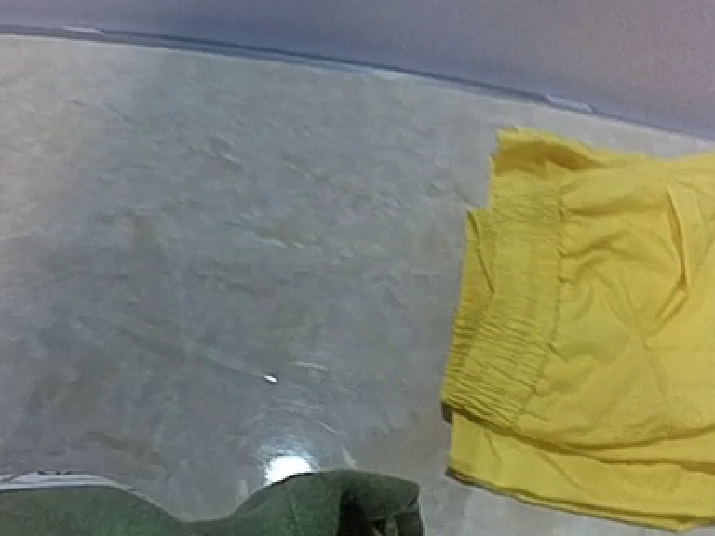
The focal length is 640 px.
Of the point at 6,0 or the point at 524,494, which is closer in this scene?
the point at 524,494

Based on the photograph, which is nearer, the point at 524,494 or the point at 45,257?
the point at 524,494

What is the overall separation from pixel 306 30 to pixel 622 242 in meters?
0.347

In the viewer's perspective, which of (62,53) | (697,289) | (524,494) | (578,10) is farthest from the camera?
(62,53)

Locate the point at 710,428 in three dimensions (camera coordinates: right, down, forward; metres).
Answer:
(0.236, 0.112, 0.373)

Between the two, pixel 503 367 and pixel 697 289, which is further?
pixel 697 289

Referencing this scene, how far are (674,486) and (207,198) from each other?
41.7 centimetres

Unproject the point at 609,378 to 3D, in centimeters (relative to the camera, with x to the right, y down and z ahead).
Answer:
(16.3, 7.4, 38.8)

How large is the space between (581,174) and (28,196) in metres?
0.460

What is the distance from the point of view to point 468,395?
39.0 centimetres

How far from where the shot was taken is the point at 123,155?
52.9 centimetres

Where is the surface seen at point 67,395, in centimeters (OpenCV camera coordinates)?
(-20.9, 9.7, 42.6)

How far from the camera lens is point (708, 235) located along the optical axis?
1.406 ft

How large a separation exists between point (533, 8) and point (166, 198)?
1.143 ft

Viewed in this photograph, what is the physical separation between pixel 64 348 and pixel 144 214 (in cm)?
12.9

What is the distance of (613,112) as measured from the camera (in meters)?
0.571

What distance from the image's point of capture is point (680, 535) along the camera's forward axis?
1.245 ft

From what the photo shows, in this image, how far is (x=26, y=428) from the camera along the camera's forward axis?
41.3 centimetres

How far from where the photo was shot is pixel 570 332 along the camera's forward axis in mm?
404

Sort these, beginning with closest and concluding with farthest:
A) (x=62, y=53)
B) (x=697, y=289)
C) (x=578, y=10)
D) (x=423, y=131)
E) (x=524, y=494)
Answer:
(x=524, y=494), (x=697, y=289), (x=578, y=10), (x=423, y=131), (x=62, y=53)

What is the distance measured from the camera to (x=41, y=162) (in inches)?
20.74

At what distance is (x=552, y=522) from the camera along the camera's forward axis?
390 millimetres

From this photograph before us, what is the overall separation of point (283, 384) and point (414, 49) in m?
0.327
